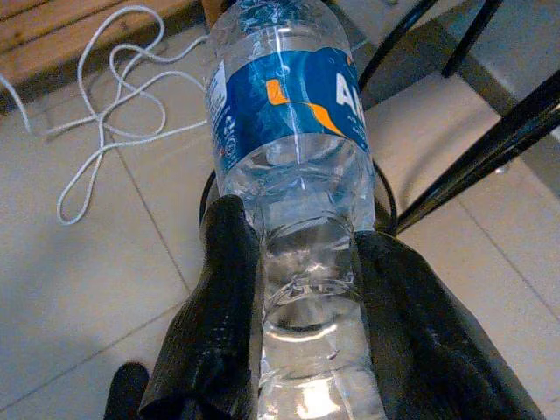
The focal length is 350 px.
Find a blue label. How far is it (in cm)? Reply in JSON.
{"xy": [289, 92], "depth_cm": 11.1}
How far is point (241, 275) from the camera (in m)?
0.07
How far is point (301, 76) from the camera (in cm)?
11.3
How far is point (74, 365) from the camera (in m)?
0.62
